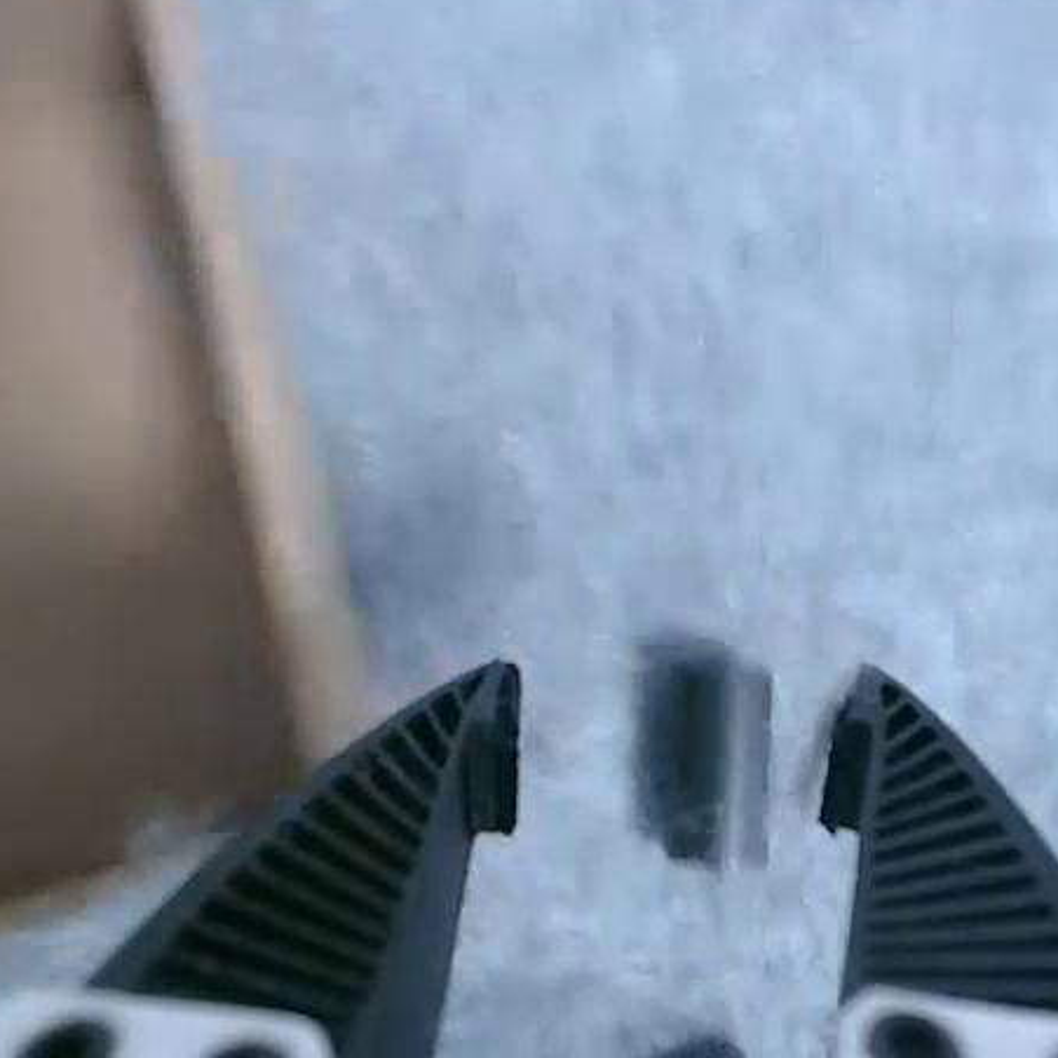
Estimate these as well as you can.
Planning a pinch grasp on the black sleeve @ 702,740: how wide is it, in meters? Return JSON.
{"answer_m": 0.024}
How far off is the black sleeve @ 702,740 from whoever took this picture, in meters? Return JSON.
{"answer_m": 0.191}
